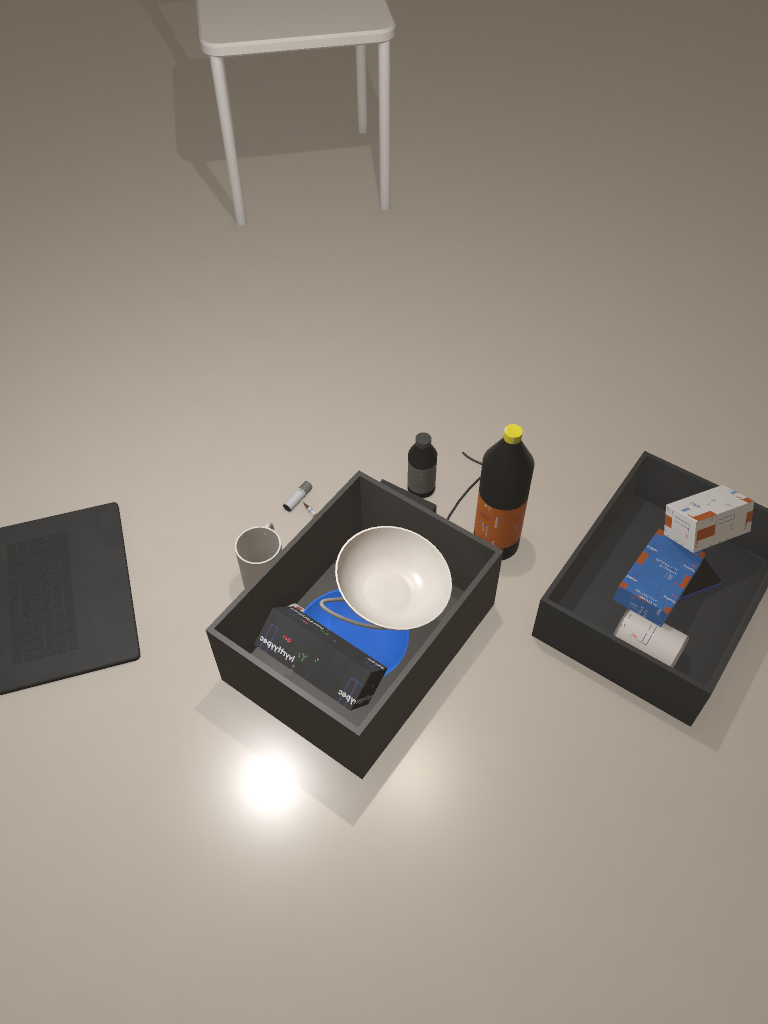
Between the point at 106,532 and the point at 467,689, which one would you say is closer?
the point at 467,689

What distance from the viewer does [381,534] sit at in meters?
1.506

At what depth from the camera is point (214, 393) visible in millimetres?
1952

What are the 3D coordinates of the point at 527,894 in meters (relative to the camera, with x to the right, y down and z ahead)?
(0.211, 0.563, 1.320)

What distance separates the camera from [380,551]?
1.516m

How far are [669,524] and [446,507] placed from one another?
42.2cm

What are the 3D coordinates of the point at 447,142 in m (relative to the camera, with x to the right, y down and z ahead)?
(0.181, -1.054, 2.556)

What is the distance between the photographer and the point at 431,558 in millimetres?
1505

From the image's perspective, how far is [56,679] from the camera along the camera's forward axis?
1.529m

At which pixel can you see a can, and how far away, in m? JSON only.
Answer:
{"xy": [652, 637], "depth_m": 1.495}

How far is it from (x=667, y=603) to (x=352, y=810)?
61.4cm

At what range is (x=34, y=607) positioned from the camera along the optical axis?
5.280 feet

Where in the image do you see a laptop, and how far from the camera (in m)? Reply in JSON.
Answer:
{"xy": [64, 598], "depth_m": 1.621}

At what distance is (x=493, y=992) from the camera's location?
1.242 metres

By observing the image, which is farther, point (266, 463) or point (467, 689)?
point (266, 463)

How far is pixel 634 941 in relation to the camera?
1.280 metres

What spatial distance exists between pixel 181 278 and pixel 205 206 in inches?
11.83

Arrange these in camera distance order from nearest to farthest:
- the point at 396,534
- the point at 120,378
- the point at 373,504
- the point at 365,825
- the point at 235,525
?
the point at 365,825
the point at 396,534
the point at 373,504
the point at 235,525
the point at 120,378

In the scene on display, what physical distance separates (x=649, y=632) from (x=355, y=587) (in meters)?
0.498
